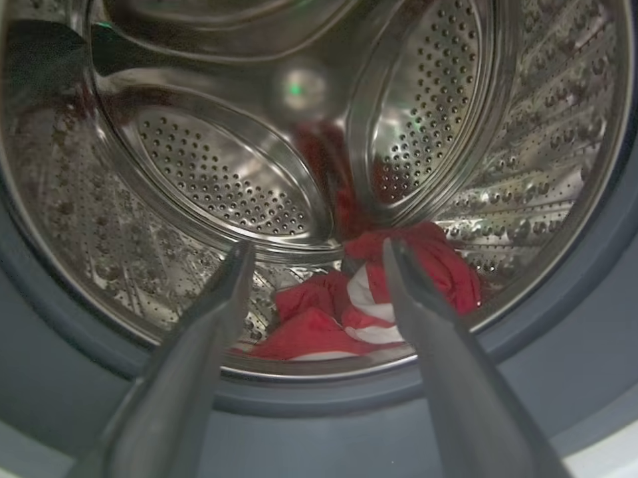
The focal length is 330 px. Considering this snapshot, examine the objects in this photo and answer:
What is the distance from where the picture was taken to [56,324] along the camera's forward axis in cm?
16.0

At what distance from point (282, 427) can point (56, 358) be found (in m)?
0.136

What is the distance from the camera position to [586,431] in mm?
159

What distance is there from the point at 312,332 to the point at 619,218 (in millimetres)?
238

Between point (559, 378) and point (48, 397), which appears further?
point (559, 378)

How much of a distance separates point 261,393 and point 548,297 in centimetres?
20.7

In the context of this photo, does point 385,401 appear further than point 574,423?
Yes

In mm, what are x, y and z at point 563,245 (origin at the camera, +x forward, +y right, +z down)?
(206, 159, 4)

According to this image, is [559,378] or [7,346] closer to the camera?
[7,346]

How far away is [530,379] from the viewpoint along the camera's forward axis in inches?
7.57

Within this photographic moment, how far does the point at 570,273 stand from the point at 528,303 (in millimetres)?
35

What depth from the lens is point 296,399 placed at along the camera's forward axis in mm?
240

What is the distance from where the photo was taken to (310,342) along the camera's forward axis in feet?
0.982

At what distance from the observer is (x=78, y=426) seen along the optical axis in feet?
0.489

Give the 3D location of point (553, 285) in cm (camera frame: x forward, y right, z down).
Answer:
(20.9, 15.3, 3.1)

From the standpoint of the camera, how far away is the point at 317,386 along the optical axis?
25.4 cm

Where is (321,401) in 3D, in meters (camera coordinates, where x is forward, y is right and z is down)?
(0.240, 0.002, 0.119)

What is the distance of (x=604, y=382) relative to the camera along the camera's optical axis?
16.0 centimetres

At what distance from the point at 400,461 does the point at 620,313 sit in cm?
14.9

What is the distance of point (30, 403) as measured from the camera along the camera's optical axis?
137 millimetres

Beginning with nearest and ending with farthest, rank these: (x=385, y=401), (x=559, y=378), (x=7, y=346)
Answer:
(x=7, y=346) → (x=559, y=378) → (x=385, y=401)

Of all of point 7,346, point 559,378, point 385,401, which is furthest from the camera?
point 385,401

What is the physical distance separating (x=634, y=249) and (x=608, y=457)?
0.129 m
